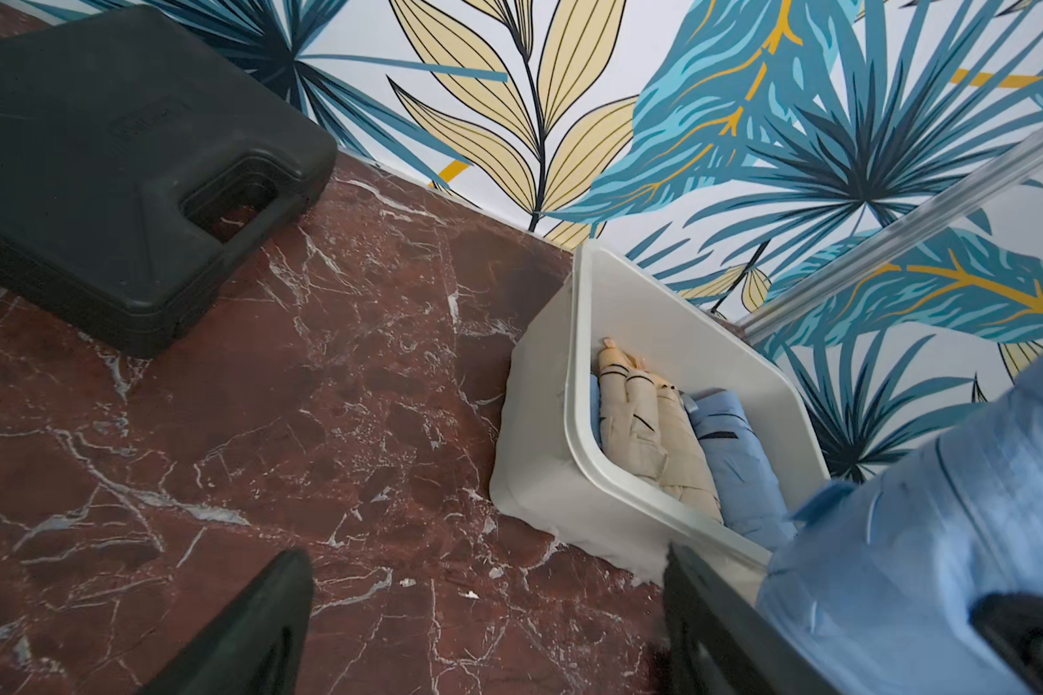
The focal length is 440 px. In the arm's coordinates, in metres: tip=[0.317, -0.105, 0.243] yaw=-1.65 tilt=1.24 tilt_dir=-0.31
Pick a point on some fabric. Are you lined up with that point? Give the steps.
Fabric: pixel (987, 515)
Where the gripper would land, going straight down: (252, 657)
Gap right in the image ≈ 0.176 m
Gap up in the image ≈ 0.026 m
Image right, in the arm's axes = (cos(yaw), sin(yaw)) = (cos(-1.65), sin(-1.65)) = (-0.079, -0.997)
Image up, in the arm's axes = (-sin(yaw), cos(yaw)) = (0.997, -0.079)
Move = gap right × image right + gap up × image up = 0.176 × (-0.079, -0.997) + 0.026 × (0.997, -0.079) = (0.012, -0.178) m
New position = tip + move = (0.317, -0.105) + (0.012, -0.178) = (0.329, -0.283) m
Distance to move = √(0.012² + (-0.178)²) = 0.178 m
Lined up (within 0.02 m)? 0.178 ≥ 0.02, so no
